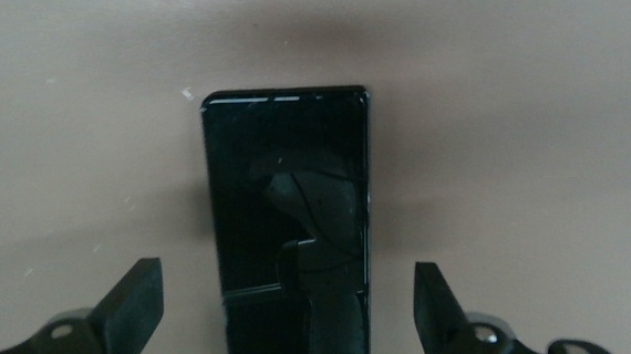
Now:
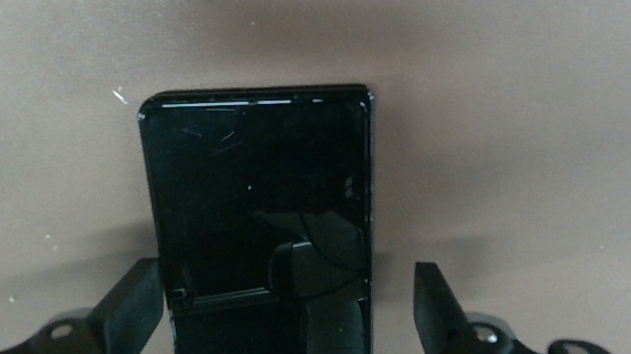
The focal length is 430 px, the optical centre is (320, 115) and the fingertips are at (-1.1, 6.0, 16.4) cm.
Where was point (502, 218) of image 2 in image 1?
[465, 185]
